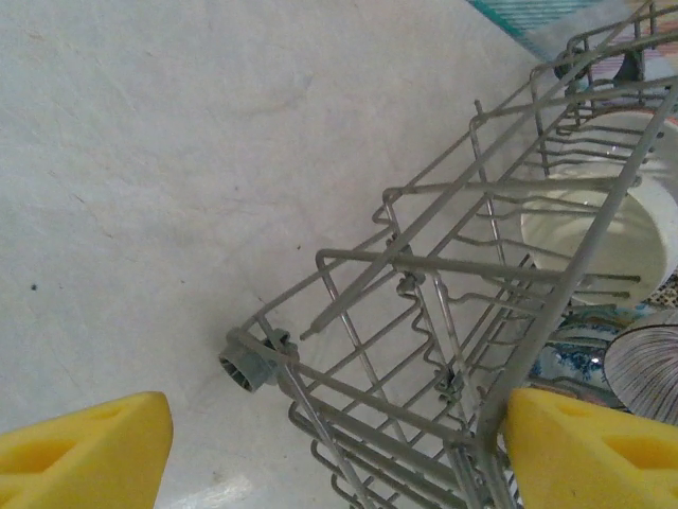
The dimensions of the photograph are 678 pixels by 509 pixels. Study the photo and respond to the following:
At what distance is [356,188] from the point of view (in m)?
0.285

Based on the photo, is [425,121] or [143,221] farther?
[425,121]

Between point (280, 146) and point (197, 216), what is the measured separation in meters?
0.066

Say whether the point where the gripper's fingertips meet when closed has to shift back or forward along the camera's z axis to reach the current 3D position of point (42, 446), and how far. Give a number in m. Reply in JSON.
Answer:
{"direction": "back", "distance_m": 0.023}

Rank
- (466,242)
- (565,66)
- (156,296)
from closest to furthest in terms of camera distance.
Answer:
(156,296), (466,242), (565,66)

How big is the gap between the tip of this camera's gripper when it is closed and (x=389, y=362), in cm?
23.6

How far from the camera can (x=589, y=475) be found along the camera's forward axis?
64 millimetres

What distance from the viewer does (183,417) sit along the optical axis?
21.5 centimetres

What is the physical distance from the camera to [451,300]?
0.355 m

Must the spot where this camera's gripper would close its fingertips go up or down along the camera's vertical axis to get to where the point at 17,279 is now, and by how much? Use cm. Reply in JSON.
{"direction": "up", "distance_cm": 2.6}

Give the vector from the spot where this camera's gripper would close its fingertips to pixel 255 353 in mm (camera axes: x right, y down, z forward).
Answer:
(-39, 13, 112)

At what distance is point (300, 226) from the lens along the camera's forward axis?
0.257 metres

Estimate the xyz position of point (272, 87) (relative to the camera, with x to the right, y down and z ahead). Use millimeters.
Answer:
(-35, -96, 238)

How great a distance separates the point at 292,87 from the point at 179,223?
0.106m

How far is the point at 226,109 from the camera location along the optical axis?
0.220 metres

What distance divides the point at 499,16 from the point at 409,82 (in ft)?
0.587

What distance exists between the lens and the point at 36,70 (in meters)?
0.166

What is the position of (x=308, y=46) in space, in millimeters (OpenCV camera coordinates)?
(-15, -128, 252)

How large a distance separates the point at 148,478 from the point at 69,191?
0.139 meters

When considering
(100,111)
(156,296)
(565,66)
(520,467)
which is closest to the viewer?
(520,467)

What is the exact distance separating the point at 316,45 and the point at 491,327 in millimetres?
302

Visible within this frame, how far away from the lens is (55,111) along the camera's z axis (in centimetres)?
17.1

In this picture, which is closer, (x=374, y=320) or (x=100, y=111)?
(x=100, y=111)

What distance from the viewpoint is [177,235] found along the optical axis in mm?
207

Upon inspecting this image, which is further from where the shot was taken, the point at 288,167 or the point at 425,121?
the point at 425,121

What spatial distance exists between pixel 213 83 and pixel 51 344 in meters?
0.145

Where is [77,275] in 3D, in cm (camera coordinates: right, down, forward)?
(-11.1, 0.8, 18.0)
